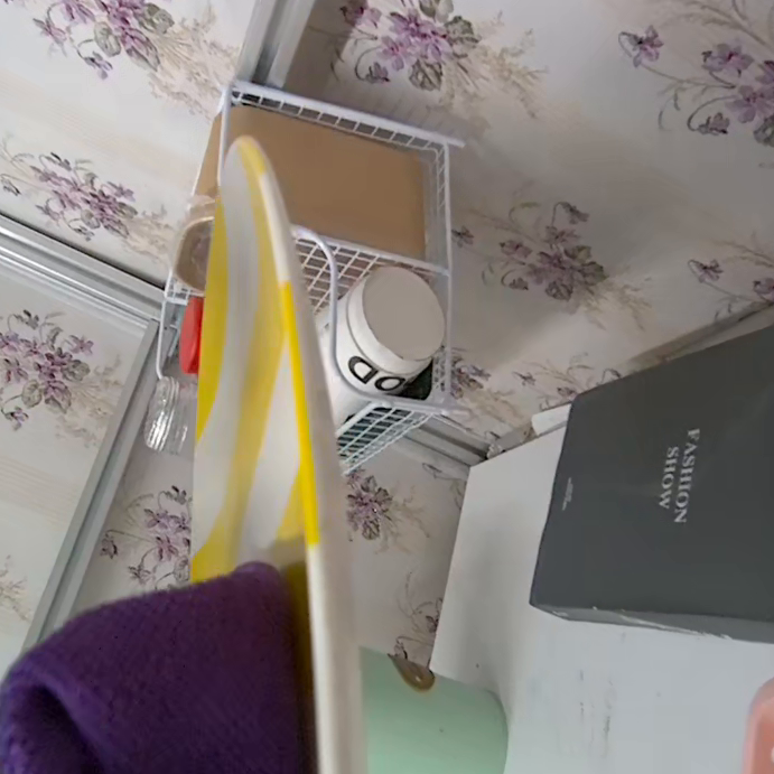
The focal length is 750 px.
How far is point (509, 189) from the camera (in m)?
0.557
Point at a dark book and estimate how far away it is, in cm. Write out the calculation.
Position in the image: (730, 471)
Edges: (713, 634), (734, 338)
Span in pixels = sqrt((734 - 713)**2 + (634 - 338)**2) = 297 px
Physical span ~ 17.6 cm
Distance = focal length * physical span / span in pixels = 750 * 17.6 / 297 = 44.4 cm
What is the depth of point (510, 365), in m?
0.757
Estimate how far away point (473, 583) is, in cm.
79.7
